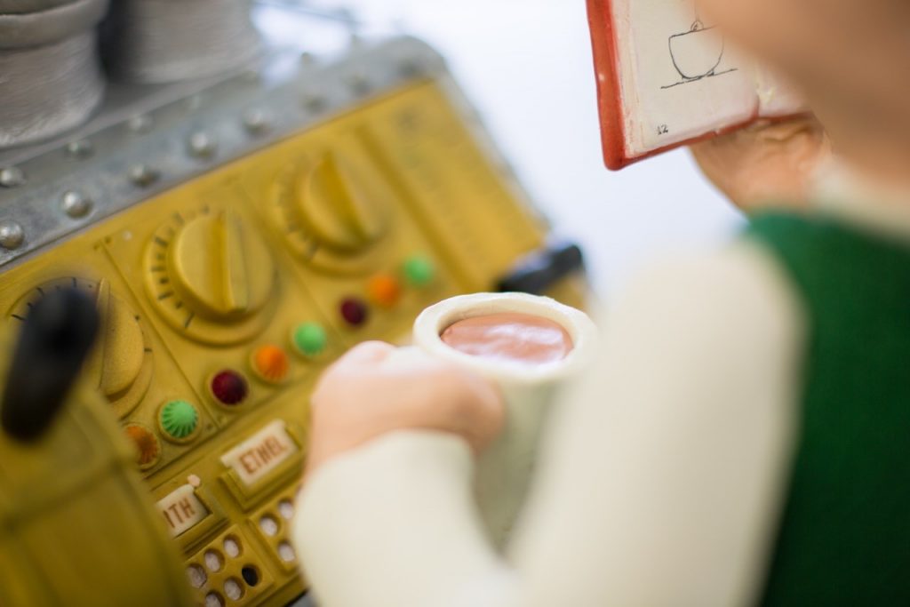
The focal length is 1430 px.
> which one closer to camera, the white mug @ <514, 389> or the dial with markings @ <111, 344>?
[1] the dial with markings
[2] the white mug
[2] the white mug
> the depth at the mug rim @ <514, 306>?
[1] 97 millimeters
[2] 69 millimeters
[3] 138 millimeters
[3] 138 millimeters
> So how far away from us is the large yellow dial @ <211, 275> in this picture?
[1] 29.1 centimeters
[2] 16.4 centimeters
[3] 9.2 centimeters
[2] 16.4 centimeters
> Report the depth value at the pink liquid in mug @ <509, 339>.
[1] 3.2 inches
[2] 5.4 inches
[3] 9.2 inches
[2] 5.4 inches
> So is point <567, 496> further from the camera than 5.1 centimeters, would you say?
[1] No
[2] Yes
[2] Yes
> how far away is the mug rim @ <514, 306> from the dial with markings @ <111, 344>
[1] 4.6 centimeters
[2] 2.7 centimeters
[1] 4.6 centimeters
